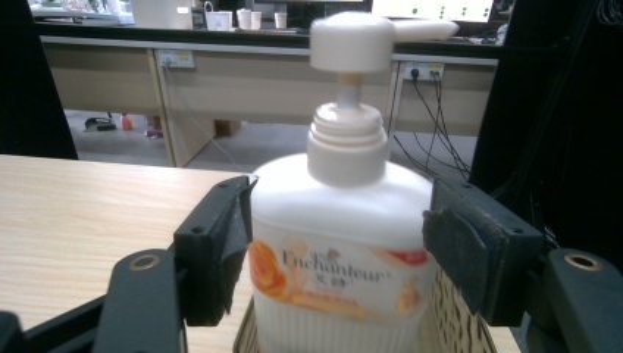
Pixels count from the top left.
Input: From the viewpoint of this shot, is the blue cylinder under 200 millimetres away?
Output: No blue cylinder in view, so I can't say.
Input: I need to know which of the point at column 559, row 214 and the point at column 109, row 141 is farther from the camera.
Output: Looking at the point at column 559, row 214 and the point at column 109, row 141, the one further back is the point at column 109, row 141.
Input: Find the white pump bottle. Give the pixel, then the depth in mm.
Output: column 341, row 221, 135 millimetres
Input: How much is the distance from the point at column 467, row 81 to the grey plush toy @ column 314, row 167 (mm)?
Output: The camera can't see the grey plush toy from here.
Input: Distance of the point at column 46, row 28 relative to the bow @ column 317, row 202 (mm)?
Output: I can't find the bow in this picture.
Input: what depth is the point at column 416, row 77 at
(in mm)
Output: The estimated depth of the point at column 416, row 77 from the camera is 1406 millimetres.
